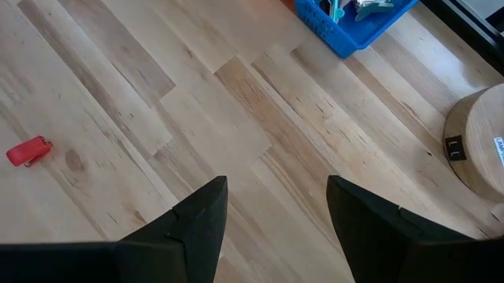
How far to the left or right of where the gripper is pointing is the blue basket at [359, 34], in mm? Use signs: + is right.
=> 123
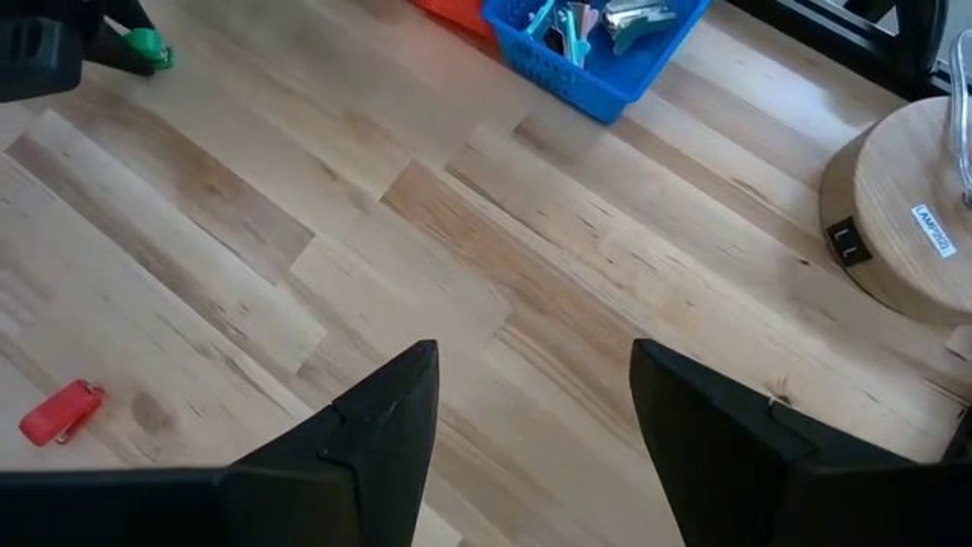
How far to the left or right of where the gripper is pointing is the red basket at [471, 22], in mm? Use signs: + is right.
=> -28
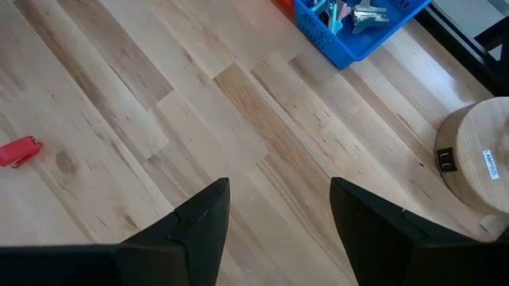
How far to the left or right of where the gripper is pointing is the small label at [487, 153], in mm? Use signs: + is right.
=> 250
